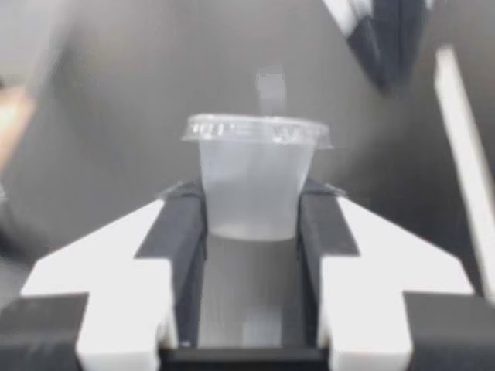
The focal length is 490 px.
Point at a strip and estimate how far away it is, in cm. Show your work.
Location: (463, 154)
Edge pixels: (457, 177), (488, 170)
Size in pixels = sqrt((488 - 457)^2 + (177 - 170)^2) = 32 px
Real size ≈ 1.5 cm
Depth = focal length * real size / size in pixels = 490 * 1.5 / 32 = 23.0 cm
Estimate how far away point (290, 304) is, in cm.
22.6
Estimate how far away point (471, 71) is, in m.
0.285
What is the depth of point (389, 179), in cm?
25.0
